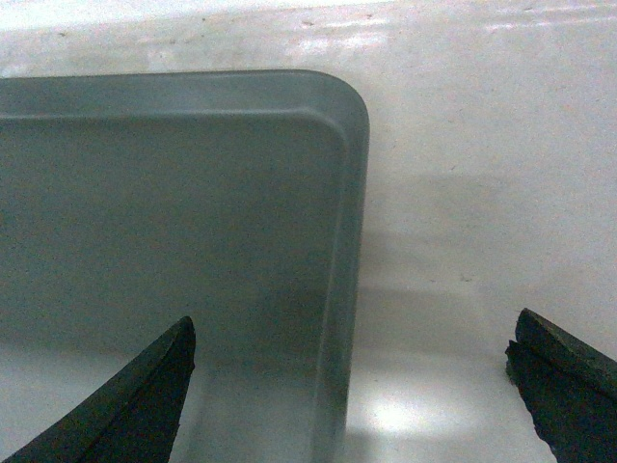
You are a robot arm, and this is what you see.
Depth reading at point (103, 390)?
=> Roughly 2.9in.
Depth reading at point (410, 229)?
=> Roughly 5.2in.
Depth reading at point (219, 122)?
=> Roughly 6.8in.
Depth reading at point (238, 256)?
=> Roughly 5.1in.
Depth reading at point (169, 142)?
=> Roughly 6.8in.
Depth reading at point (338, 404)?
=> Roughly 4.1in.
